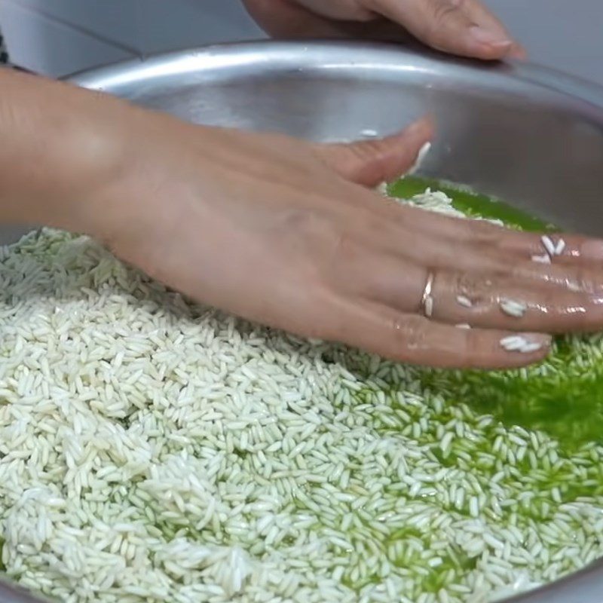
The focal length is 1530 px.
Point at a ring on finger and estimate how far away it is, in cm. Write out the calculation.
Position in the image: (428, 295)
Edges: (426, 317), (430, 270)
Span in the image = sqrt((430 - 426)^2 + (317 - 270)^2) = 47 px
True span: about 1.6 cm
Depth = focal length * true span / span in the image = 1530 * 1.6 / 47 = 52.1 cm
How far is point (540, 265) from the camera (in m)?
0.53
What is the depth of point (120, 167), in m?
0.50
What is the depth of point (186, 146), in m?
0.52
